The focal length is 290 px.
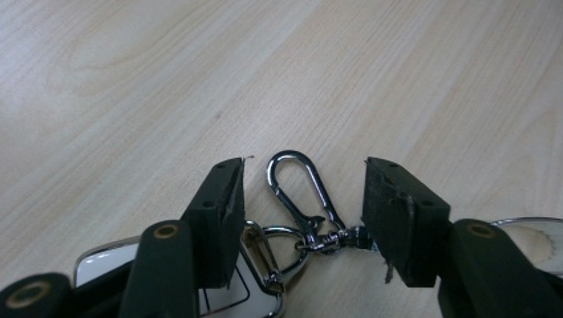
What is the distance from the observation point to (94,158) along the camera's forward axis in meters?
0.121

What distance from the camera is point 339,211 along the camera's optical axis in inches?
4.71

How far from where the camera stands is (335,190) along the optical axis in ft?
0.401

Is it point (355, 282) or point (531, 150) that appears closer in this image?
point (355, 282)

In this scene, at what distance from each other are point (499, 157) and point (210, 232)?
134 mm

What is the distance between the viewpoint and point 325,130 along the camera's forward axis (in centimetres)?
13.0

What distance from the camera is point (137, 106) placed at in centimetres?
12.9

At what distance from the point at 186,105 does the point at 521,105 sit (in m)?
0.160

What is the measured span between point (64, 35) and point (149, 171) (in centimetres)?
8.5

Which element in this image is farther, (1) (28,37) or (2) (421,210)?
(1) (28,37)

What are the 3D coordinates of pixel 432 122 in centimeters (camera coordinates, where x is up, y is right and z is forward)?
(1.7, 7.0, 13.4)

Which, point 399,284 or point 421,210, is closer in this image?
point 421,210

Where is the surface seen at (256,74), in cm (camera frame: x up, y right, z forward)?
(4.0, -1.2, 13.7)

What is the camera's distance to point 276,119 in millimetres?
130

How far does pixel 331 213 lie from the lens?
0.384ft

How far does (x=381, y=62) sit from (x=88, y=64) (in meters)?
0.141

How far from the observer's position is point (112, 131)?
0.410 ft

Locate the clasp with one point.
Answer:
(302, 192)
